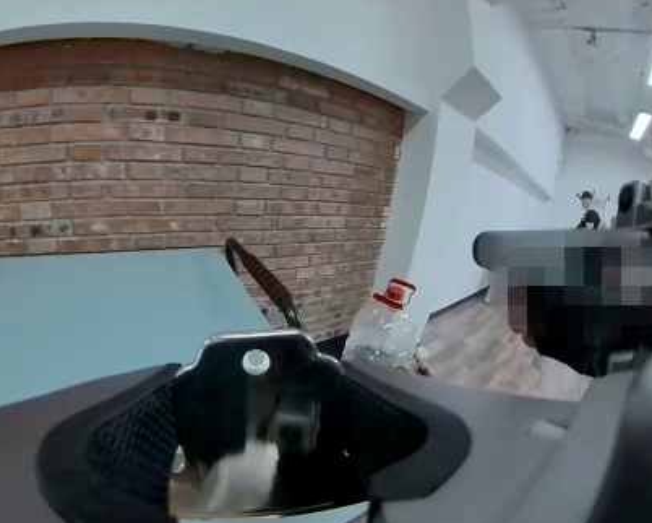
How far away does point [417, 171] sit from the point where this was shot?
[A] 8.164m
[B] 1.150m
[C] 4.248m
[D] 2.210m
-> [B]
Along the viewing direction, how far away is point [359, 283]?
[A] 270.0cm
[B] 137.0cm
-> [B]
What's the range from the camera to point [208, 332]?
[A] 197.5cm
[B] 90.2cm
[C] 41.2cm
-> [C]
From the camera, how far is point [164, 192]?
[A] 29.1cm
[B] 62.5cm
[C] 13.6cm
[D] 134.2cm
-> [B]
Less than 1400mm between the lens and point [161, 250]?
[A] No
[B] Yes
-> [B]
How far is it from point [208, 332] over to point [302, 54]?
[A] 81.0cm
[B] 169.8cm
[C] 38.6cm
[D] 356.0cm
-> [A]
